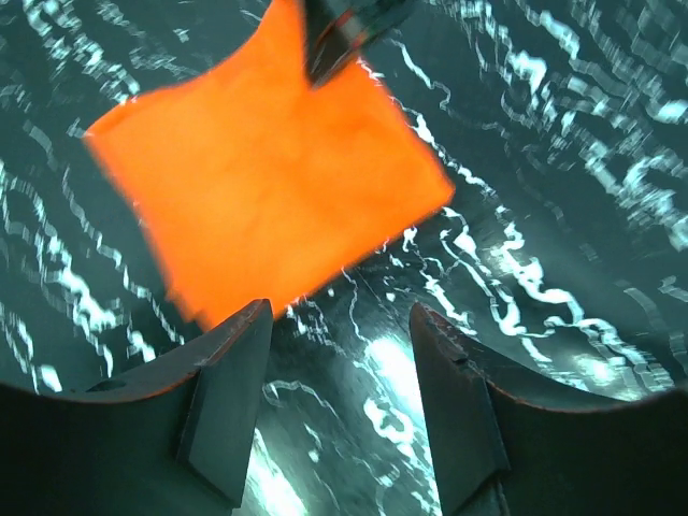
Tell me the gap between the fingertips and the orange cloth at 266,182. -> approximately 21.9cm
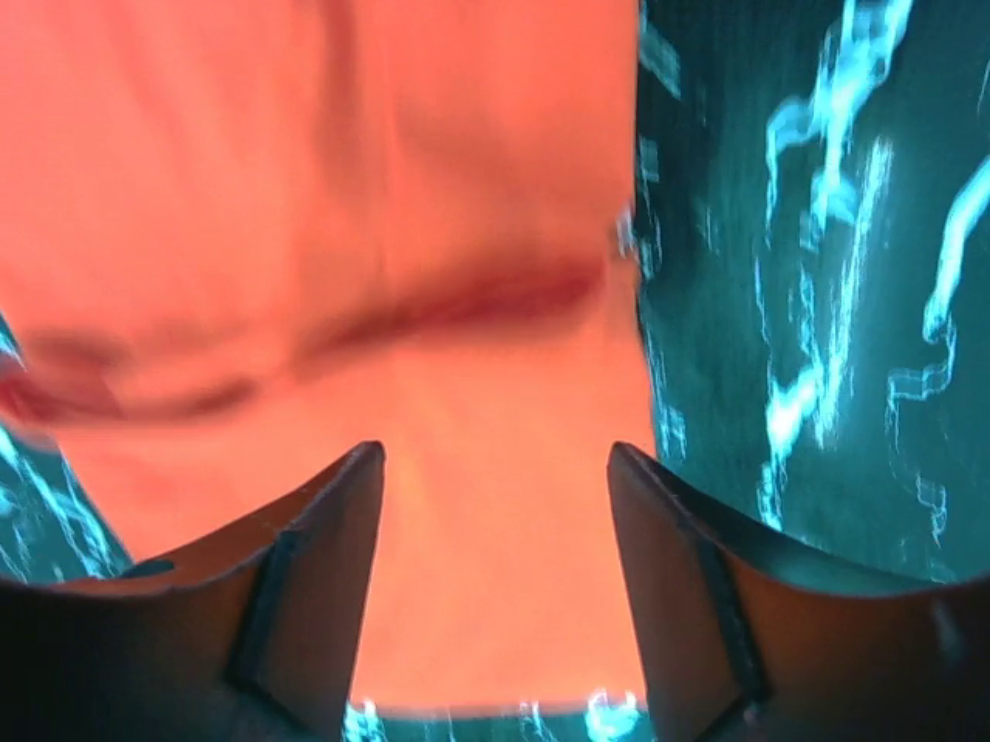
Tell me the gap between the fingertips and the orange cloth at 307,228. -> approximately 9.0cm
